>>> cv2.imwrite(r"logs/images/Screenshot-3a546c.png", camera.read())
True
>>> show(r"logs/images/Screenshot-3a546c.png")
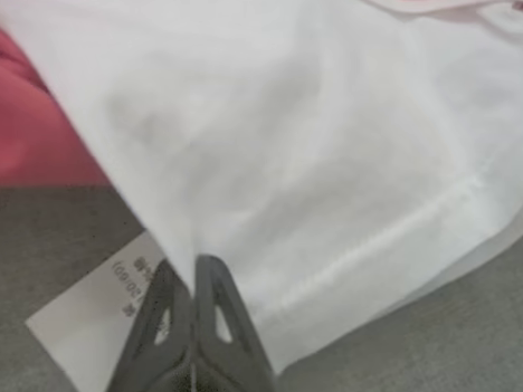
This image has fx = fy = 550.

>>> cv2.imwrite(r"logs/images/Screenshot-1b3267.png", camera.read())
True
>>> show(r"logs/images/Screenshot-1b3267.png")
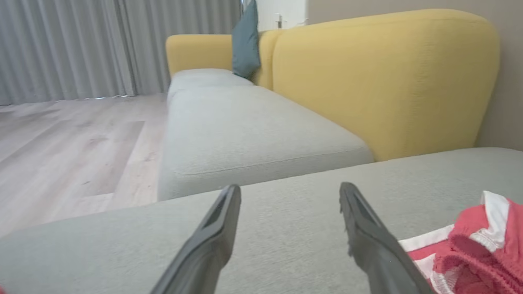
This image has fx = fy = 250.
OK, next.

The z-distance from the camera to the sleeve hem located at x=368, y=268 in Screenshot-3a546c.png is 126 mm.
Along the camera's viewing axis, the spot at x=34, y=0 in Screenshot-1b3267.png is 2954 mm out.
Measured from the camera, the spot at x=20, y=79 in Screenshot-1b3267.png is 3129 mm away.
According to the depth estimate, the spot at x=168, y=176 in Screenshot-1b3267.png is 590 mm from the camera.
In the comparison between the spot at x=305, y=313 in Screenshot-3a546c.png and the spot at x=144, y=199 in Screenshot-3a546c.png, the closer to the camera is the spot at x=144, y=199 in Screenshot-3a546c.png.
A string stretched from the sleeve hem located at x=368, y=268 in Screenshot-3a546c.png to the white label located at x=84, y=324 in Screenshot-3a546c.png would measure 65 mm.
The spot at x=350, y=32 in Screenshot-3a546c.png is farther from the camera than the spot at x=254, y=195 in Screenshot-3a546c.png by 26 mm.
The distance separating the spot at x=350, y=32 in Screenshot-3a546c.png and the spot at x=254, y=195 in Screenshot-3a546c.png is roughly 53 mm.
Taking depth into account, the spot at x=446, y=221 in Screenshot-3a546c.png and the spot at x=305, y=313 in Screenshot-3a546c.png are 43 mm apart.
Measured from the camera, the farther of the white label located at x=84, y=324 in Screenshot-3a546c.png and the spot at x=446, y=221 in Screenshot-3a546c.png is the spot at x=446, y=221 in Screenshot-3a546c.png.
